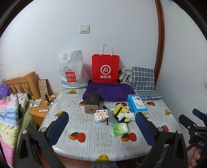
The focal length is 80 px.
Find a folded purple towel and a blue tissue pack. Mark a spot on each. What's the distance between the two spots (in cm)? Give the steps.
Folded purple towel: at (108, 92), depth ~ 64.3 cm
Blue tissue pack: at (137, 104), depth ~ 44.3 cm
Offset in the image plane ~ 17.3 cm
Depth offset = 64.3 - 44.3 = 20.0 cm
Distance = sqrt(offset in the image plane**2 + depth offset**2) = sqrt(17.3**2 + 20.0**2) = 26.4 cm
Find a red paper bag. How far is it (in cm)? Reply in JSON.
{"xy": [105, 68], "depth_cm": 65.3}
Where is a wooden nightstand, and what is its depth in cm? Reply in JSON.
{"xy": [37, 113], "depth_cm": 57.3}
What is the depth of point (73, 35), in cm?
57.9
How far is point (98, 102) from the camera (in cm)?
45.5
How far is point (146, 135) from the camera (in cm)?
7.1
